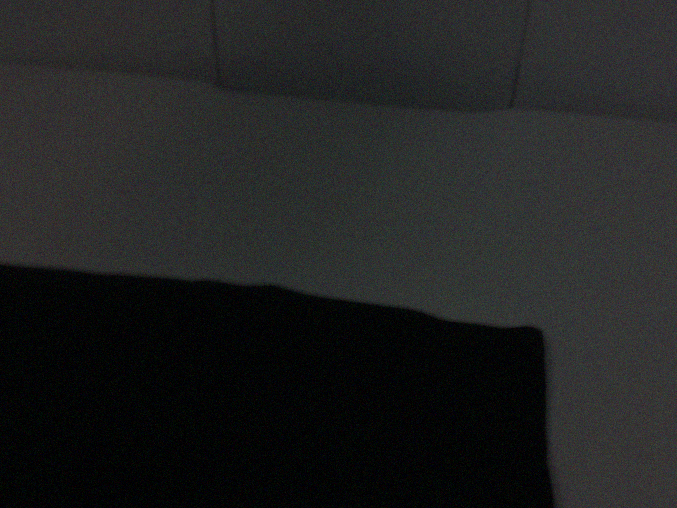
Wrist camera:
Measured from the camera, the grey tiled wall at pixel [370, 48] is 0.819 m away.
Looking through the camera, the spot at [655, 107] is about 0.800 m away.
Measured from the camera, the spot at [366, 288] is 0.478 m away.
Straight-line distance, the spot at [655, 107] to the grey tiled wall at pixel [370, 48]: 0.360 m.
